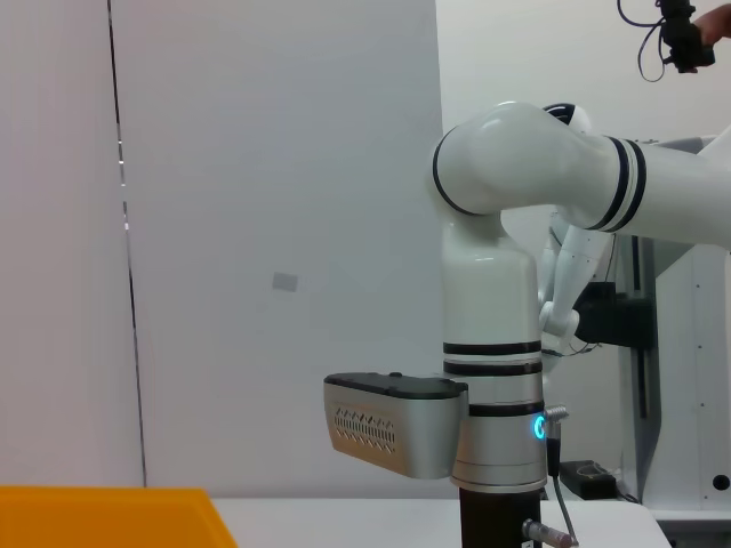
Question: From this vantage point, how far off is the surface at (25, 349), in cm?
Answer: 68.7 cm

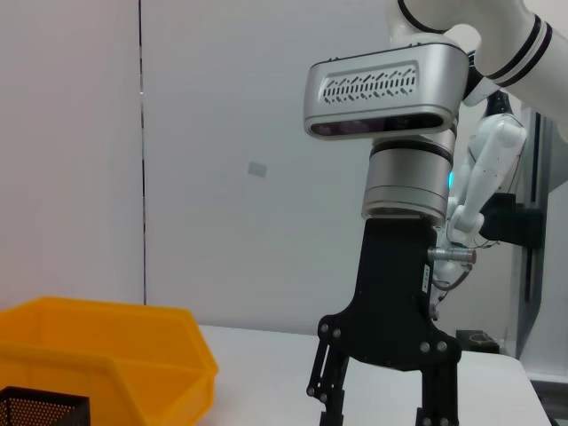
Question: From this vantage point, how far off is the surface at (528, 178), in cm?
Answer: 197.3 cm

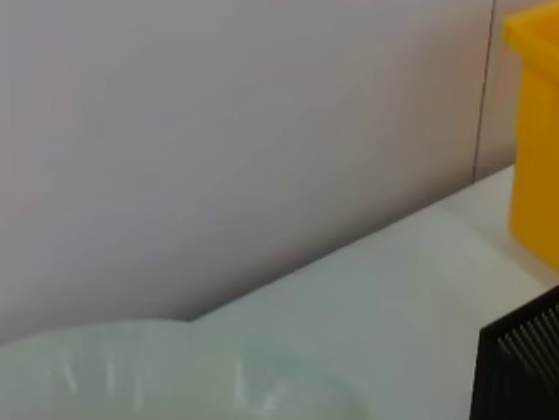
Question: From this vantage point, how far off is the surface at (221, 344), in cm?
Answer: 39.4 cm

